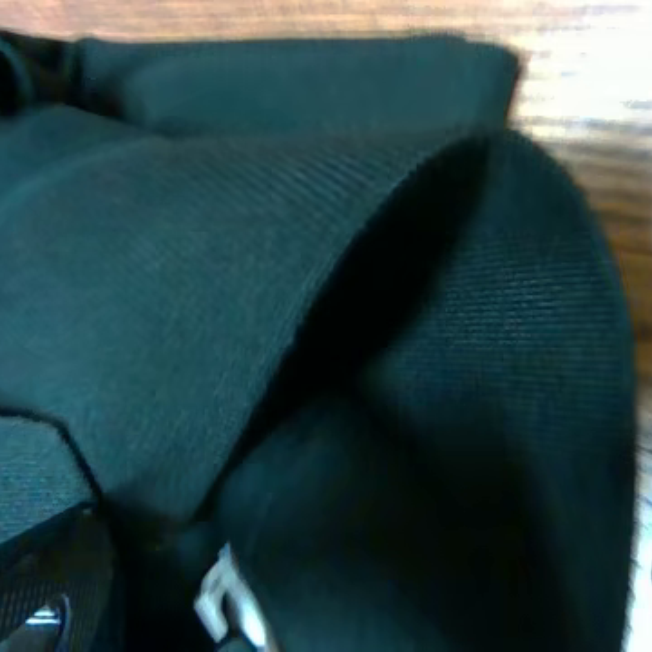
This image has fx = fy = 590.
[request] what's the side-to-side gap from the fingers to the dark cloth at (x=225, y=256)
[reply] The horizontal offset in the image from the tool tip to the dark cloth at (x=225, y=256) is 2.2 centimeters left.
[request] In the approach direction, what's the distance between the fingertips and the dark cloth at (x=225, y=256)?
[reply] For the fingertips to be even with the dark cloth at (x=225, y=256), the arm must advance 0.8 centimeters.
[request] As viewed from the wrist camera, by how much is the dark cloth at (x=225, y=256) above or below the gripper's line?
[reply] The vertical component of the dark cloth at (x=225, y=256)'s offset from the gripper axis, in the wrist image, is 4.5 centimeters up.
